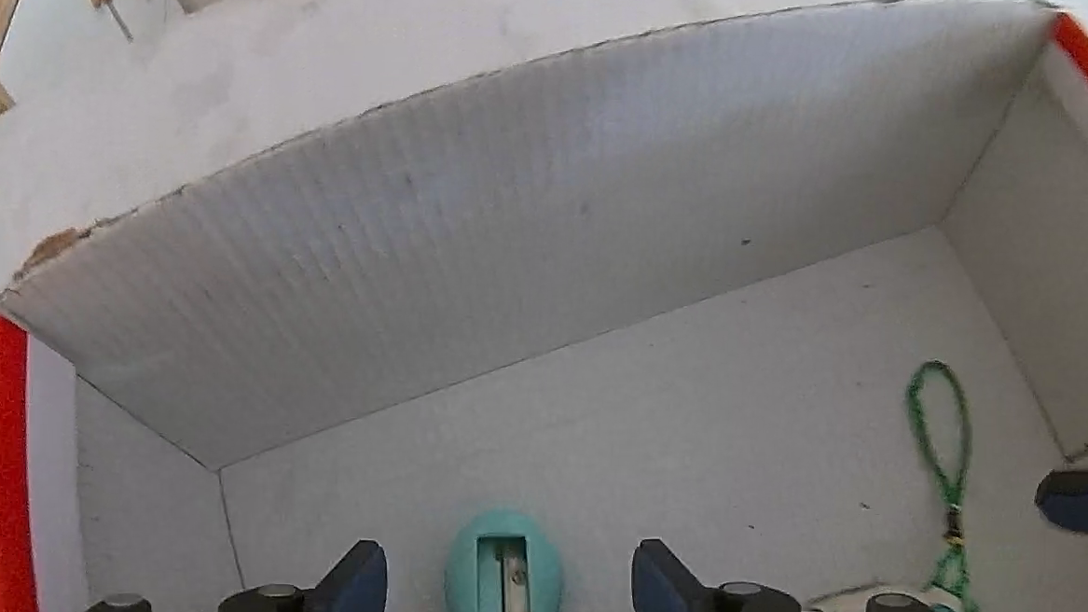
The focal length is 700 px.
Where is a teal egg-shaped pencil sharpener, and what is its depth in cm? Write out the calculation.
Pixel: (504, 574)
Edges: (445, 582), (562, 582)
Size in the image = 562 - 445 = 117 px
Actual size ~ 3.1 cm
Depth = focal length * actual size / size in the image = 700 * 3.1 / 117 = 18.5 cm
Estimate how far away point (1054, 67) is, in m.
0.135
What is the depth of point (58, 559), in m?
0.111
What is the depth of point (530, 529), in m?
0.179
